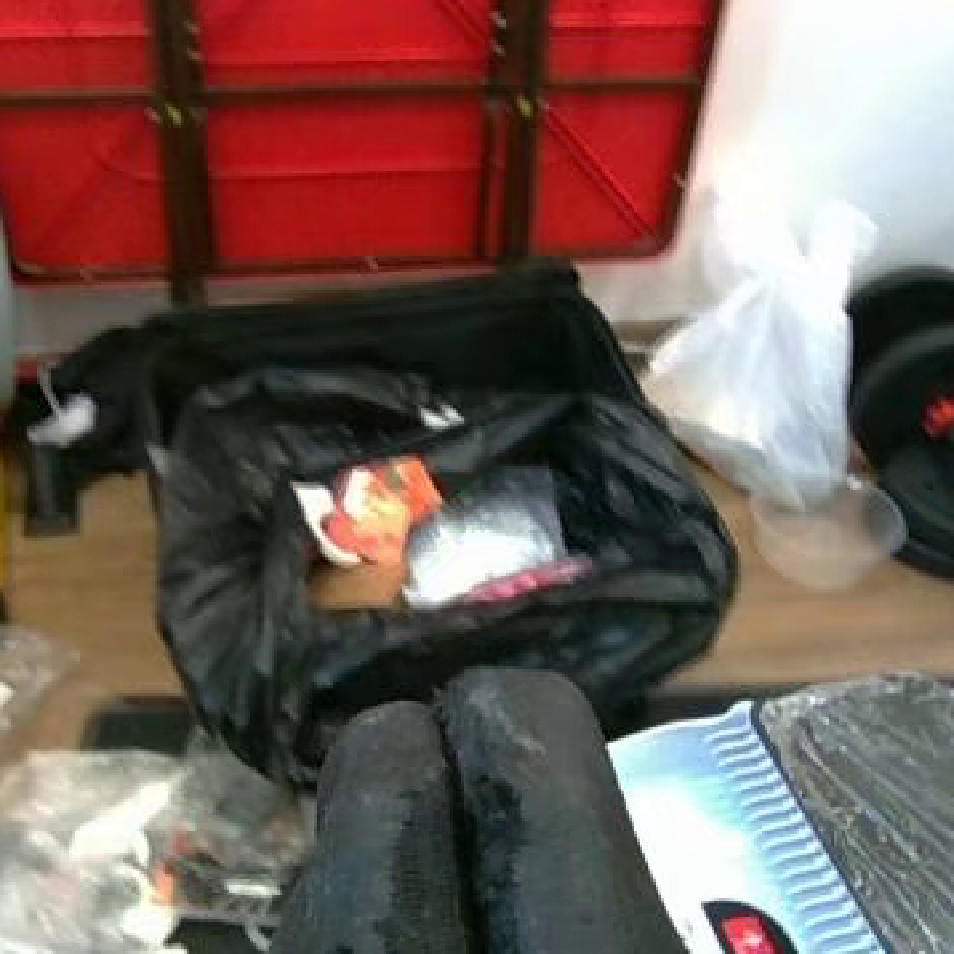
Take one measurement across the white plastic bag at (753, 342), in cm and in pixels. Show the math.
Real size ~ 34.8 cm
Edges: (738, 485), (770, 199)
Size in pixels = sqrt((770 - 738)**2 + (485 - 199)**2) = 288 px
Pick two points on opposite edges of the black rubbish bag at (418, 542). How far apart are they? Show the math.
Real size ~ 48.1 cm
Edges: (158, 606), (692, 476)
Size in pixels = sqrt((692 - 158)**2 + (606 - 476)**2) = 550 px
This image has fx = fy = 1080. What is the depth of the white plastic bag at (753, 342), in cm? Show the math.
Depth = focal length * real size / size in pixels = 1080 * 34.8 / 288 = 130.5 cm
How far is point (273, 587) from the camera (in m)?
0.857
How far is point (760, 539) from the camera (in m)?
1.247
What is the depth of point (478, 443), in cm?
102.4
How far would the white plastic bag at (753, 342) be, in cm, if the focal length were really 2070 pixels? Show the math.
Depth = focal length * real size / size in pixels = 2070 * 34.8 / 288 = 250.1 cm
